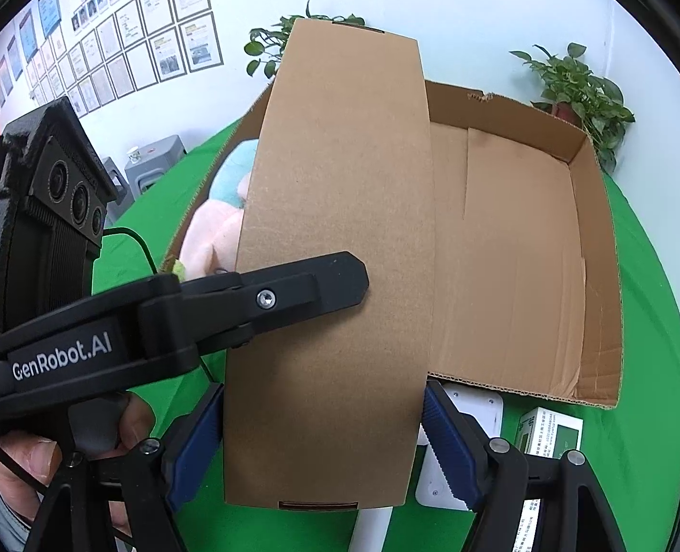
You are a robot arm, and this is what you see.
Point [314, 60] to point [485, 353], how far in centimeters? Just the number.

28.7

camera to point [291, 313] distance pls
Give it in centimeters. Just the number.

8.7

What distance separates point [206, 328] from the camera in centimeters? Just the number.

6.2

Distance from camera to point [314, 60]: does it exceed 20 cm?

No

What distance separates point [523, 117] from the camera in centimeters? Just the number.

32.7

